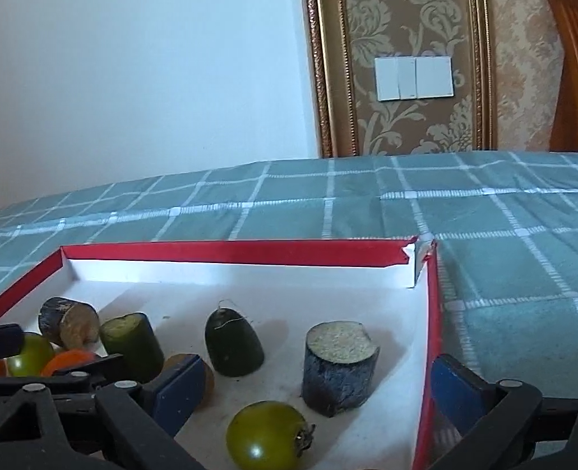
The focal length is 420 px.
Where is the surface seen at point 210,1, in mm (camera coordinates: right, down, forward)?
(-165, -473, 747)

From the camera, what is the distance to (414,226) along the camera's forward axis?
368 millimetres

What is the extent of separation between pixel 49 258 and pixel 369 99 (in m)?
0.654

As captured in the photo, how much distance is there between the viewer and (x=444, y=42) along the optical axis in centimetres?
76.6

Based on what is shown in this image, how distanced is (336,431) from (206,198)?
378 millimetres

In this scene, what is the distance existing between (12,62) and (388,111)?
82.4 cm

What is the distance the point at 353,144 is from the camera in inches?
32.01

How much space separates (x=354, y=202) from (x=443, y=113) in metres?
0.513

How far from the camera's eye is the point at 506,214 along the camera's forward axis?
367mm

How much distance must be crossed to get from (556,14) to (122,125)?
1047mm

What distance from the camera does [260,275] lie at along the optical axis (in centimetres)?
29.8

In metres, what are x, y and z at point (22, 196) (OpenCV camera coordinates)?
(-0.624, -0.099, 0.835)

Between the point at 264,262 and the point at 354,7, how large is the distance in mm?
633

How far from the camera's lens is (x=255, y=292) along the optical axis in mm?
294

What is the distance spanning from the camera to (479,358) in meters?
0.207

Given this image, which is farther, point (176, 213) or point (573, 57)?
point (573, 57)

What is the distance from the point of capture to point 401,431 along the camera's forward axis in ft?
0.560

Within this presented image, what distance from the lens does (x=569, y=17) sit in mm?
745

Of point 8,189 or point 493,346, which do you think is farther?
point 8,189

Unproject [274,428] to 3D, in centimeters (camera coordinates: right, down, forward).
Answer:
(-0.7, 7.5, 15.1)

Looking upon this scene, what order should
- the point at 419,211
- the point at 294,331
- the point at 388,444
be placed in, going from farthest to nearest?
the point at 419,211
the point at 294,331
the point at 388,444

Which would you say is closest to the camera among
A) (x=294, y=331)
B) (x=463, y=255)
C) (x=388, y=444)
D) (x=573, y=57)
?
(x=388, y=444)

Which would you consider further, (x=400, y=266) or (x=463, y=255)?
(x=463, y=255)
